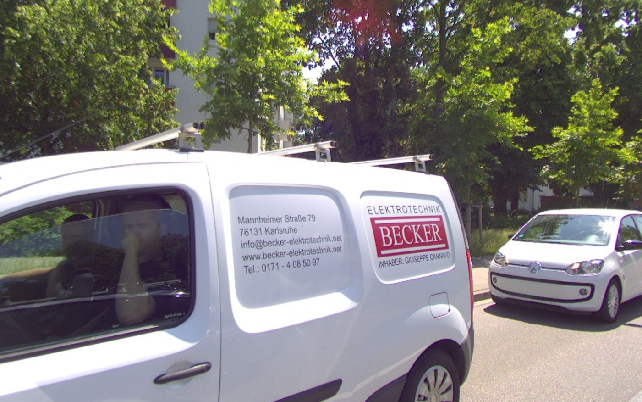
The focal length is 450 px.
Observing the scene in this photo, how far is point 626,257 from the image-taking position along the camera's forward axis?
21.3 feet

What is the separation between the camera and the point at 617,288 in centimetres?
616

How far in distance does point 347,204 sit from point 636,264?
19.7 feet

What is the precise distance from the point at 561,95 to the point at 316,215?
25.8 m

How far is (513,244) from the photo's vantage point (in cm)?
712

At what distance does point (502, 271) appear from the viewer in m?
6.81

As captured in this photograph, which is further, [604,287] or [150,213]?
[604,287]

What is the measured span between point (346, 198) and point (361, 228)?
0.61 feet

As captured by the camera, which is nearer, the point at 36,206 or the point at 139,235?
the point at 36,206

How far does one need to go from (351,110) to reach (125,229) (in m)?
15.1

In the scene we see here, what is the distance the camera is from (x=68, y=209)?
1601mm

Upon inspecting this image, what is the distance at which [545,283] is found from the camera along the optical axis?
635 centimetres

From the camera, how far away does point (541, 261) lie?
6370mm

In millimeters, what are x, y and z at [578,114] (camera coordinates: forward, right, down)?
(19383, 10563, -3404)

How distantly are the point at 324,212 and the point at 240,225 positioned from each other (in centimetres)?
55

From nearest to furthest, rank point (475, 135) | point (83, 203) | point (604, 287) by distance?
point (83, 203), point (604, 287), point (475, 135)

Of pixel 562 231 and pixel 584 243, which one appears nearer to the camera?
pixel 584 243

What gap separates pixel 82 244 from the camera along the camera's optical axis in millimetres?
2421

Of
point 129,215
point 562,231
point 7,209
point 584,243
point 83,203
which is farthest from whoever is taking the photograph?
point 562,231

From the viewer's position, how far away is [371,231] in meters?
2.61

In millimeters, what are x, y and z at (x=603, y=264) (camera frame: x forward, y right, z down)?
(6067, 3641, 792)

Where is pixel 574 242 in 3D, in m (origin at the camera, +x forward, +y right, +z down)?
(6.58, 3.55, 0.57)

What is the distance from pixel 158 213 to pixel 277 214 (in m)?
0.56
